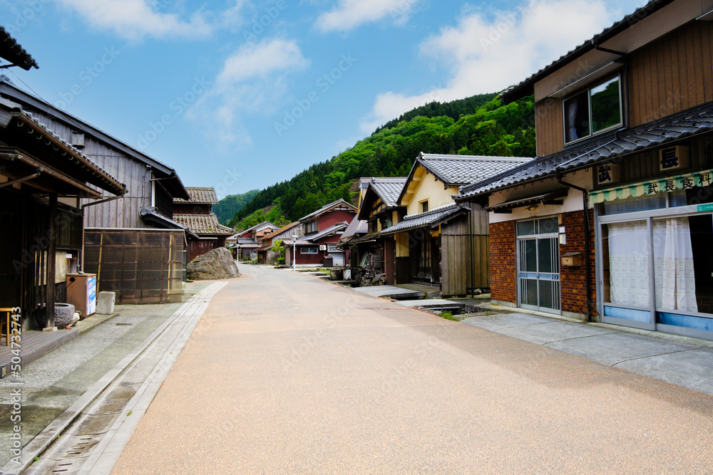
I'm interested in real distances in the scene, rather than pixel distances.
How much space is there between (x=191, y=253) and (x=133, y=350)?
26009mm

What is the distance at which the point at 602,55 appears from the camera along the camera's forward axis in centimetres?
899

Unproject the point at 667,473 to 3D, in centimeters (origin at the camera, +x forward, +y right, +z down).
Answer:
(304, 224, 171)

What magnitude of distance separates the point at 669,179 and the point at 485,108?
133ft

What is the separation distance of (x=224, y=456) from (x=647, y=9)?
385 inches

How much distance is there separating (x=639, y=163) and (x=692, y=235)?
154cm

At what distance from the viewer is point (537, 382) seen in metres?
5.18

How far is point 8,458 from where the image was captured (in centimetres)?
327

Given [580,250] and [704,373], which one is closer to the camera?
[704,373]

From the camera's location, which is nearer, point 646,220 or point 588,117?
point 646,220

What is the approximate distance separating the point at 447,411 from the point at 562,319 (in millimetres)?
6377

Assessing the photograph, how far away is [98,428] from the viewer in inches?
160

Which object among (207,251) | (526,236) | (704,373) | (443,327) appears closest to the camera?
(704,373)

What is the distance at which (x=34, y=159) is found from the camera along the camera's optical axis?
5.77m

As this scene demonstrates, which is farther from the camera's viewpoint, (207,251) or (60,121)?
(207,251)

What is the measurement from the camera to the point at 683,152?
691cm

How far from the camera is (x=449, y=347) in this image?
7.18m

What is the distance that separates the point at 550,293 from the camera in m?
10.2

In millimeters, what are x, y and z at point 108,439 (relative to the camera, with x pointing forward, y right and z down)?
(3779, -2227, 1809)

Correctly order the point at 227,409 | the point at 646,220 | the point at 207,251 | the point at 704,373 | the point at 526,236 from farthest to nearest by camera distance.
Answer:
the point at 207,251 → the point at 526,236 → the point at 646,220 → the point at 704,373 → the point at 227,409

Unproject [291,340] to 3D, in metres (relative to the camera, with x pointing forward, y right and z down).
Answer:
(7.94, -1.21, 1.93)

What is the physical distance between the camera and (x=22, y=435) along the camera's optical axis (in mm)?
3758

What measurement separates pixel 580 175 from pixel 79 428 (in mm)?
9484
